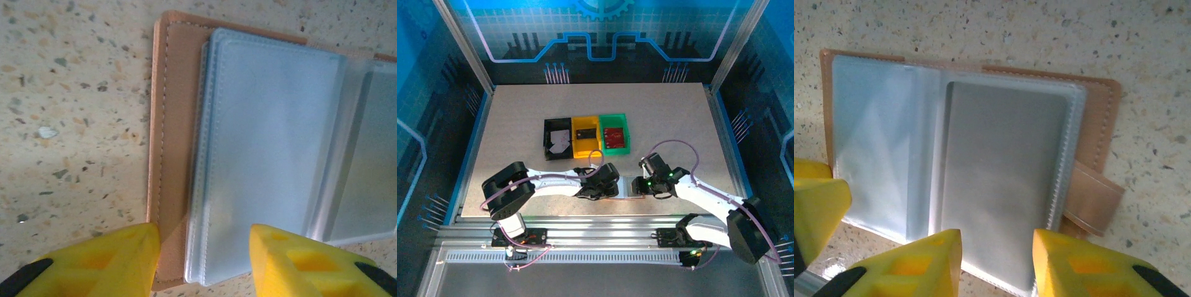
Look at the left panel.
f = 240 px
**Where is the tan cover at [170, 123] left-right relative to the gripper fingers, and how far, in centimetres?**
Left: 1.1 centimetres.

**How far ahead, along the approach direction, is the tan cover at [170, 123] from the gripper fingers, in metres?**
0.007 metres.

